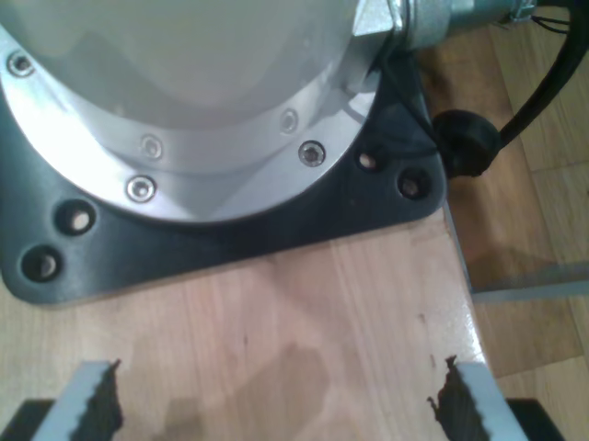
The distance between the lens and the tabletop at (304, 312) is 19.2 cm.
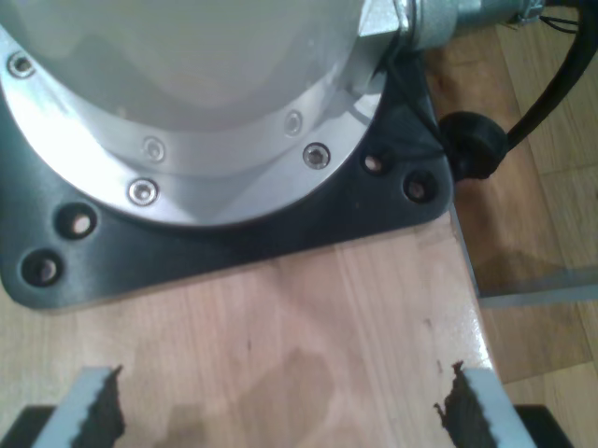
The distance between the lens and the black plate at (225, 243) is 16.7 cm.
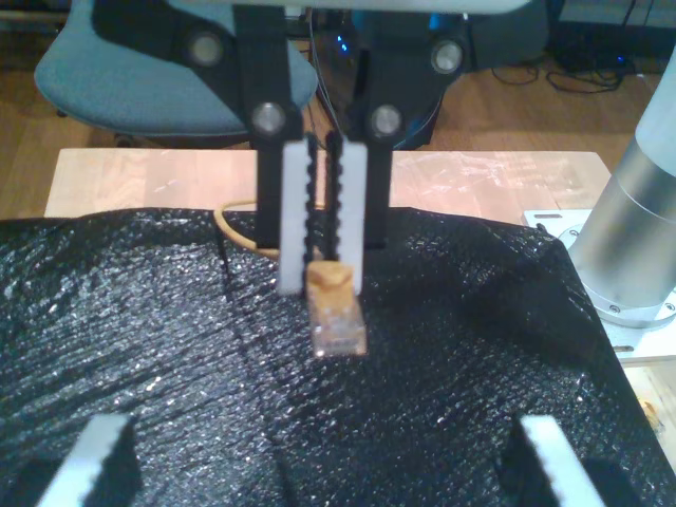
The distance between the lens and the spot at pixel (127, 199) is 63.5 cm.
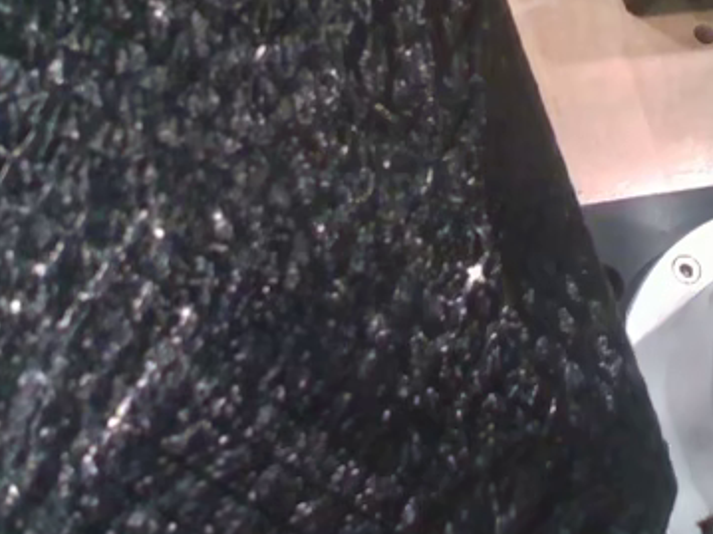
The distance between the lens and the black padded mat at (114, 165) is 23.6 cm.
